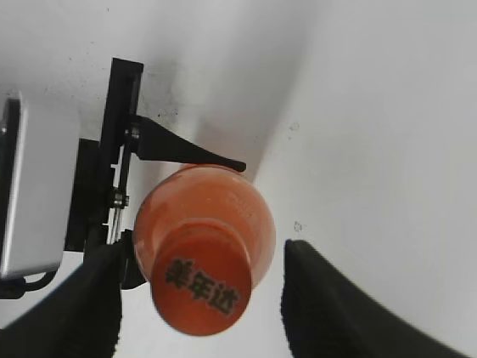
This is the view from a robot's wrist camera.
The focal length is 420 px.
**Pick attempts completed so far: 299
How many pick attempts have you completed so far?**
I have completed 299 pick attempts so far.

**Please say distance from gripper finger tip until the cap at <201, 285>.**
14 millimeters.

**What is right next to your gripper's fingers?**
A rounded orange bottle-like object

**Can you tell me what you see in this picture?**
The black fingers of my gripper are beside a rounded orange object with dark Chinese characters on its top, against a plain pale surface.

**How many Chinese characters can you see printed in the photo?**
Three

